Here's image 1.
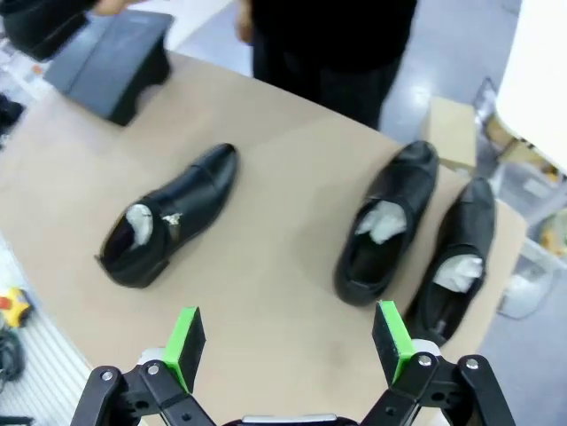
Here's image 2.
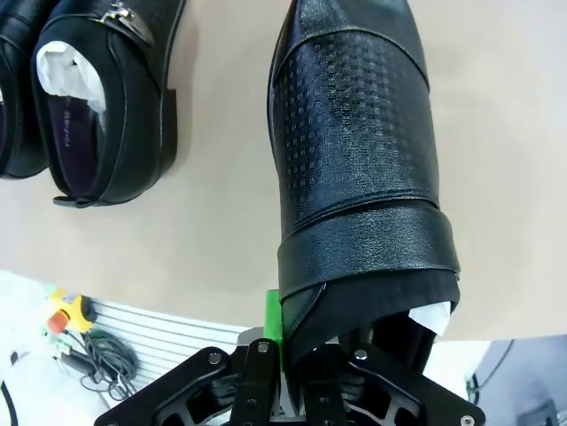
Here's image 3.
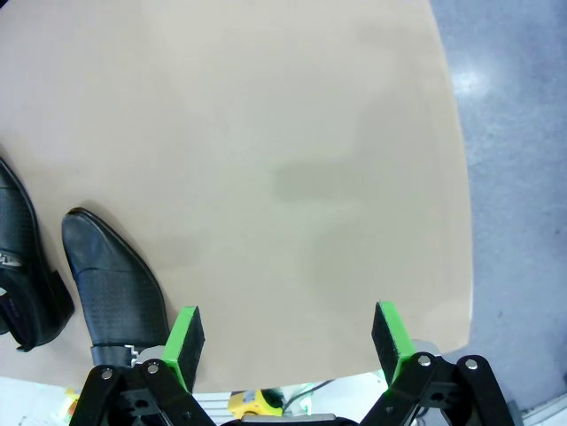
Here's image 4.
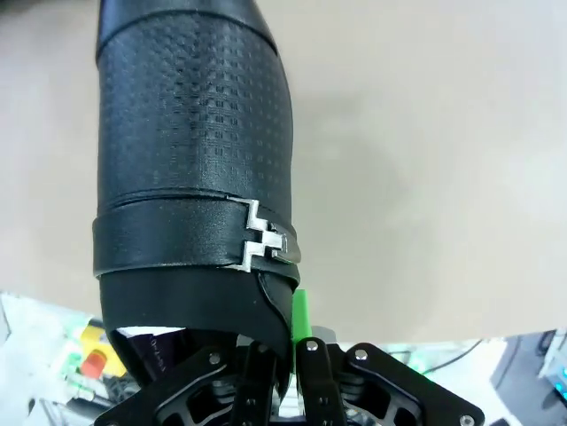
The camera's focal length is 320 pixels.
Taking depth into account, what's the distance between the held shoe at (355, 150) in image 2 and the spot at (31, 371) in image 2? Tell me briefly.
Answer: 1.011 m or so.
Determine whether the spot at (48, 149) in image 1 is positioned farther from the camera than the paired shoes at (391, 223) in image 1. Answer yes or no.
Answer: yes
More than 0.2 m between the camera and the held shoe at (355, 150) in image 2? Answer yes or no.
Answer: no
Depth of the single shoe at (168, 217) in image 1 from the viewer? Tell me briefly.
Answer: The depth is 0.420 m.
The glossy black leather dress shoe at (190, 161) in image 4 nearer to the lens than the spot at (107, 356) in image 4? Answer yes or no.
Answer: yes
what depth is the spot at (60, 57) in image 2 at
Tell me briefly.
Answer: Around 0.152 m.
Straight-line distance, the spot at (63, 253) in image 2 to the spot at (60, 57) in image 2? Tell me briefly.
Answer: Looks like 0.261 m.
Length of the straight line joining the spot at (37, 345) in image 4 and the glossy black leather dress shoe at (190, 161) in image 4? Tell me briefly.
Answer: Close to 0.577 m.
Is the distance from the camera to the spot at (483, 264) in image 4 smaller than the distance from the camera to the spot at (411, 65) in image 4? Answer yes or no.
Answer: no
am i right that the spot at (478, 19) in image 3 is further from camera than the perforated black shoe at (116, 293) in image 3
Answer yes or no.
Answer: yes
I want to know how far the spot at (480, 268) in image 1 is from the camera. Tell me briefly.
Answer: I'd estimate 0.323 m.
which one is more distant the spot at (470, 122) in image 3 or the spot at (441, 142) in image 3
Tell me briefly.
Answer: Farther: the spot at (470, 122) in image 3
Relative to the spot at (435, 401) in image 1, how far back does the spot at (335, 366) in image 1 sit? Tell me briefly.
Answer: 0.312 m, approximately.
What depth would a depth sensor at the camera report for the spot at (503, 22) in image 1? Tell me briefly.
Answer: Close to 1.661 m.
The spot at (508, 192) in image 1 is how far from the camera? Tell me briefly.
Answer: The camera is 1.269 m from the spot at (508, 192) in image 1.
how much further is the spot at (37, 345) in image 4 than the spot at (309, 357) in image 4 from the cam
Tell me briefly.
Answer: Looks like 0.327 m.
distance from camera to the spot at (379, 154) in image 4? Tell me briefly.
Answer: Close to 0.290 m.
